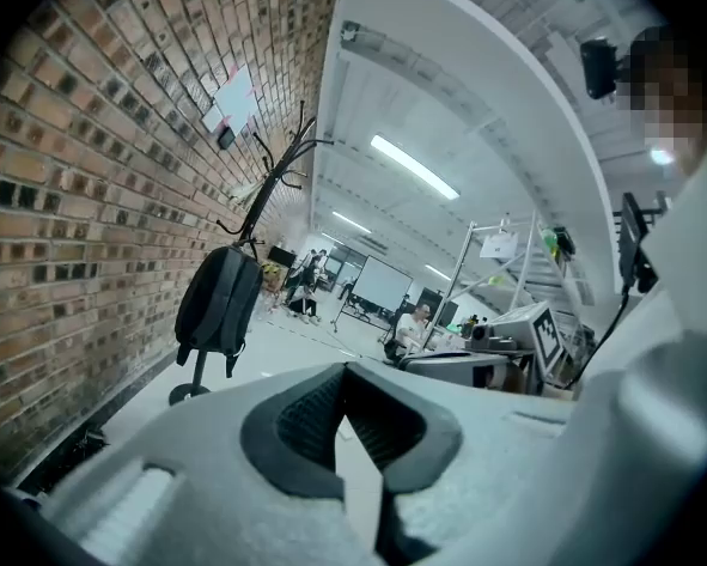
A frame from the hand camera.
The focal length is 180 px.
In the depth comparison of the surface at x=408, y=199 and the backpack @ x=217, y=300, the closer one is the backpack @ x=217, y=300.
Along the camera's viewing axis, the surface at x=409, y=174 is 2.45 meters out.
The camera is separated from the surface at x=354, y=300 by 4.18 meters.
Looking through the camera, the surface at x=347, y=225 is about 4.23 meters away.
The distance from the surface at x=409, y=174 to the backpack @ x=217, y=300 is 2.91 meters.
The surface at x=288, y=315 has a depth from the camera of 3.07 meters.
